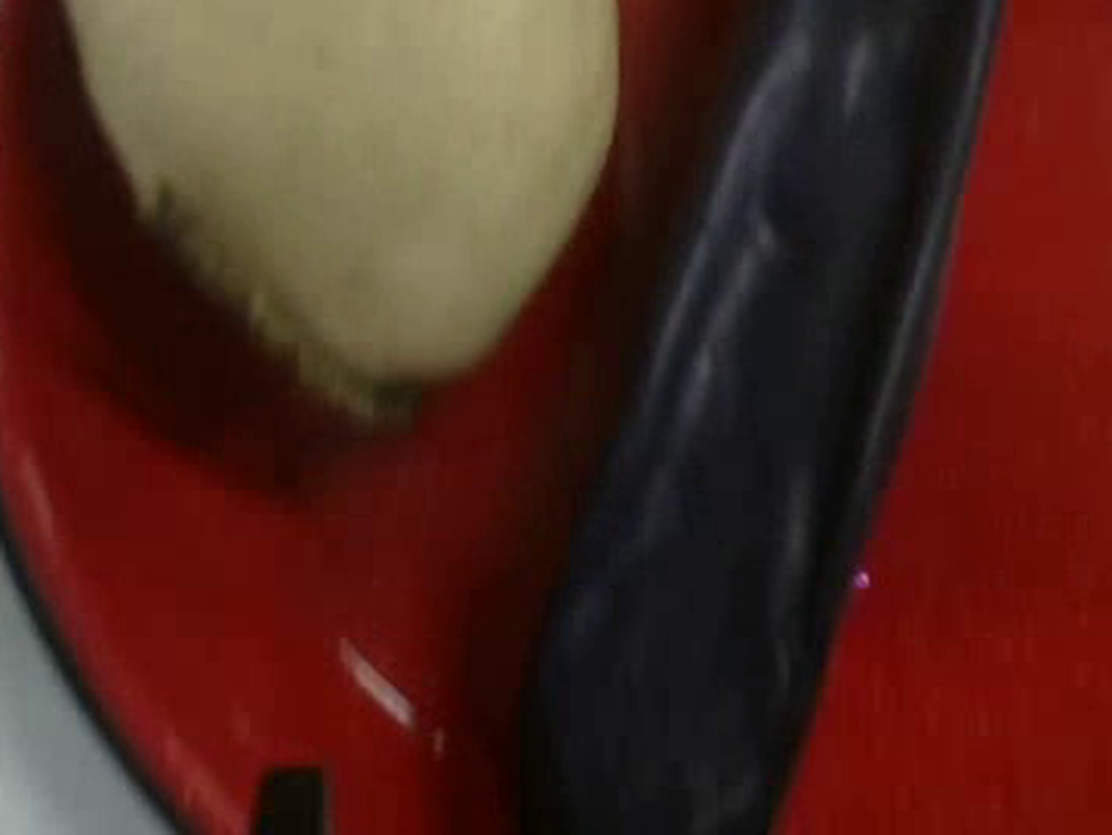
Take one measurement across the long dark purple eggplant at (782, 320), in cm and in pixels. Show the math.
Physical span: about 3.4 cm
Edge pixels: (669, 284), (921, 364)
Apparent span = sqrt((921 - 669)^2 + (364 - 284)^2) = 264 px
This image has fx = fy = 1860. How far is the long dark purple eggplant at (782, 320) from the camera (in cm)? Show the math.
Depth = focal length * physical span / apparent span = 1860 * 3.4 / 264 = 24.0 cm
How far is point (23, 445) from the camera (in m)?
0.235
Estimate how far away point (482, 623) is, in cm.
25.8
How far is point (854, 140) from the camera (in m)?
0.239
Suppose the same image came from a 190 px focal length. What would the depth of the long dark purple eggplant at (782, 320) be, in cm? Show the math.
Depth = focal length * physical span / apparent span = 190 * 3.4 / 264 = 2.4 cm
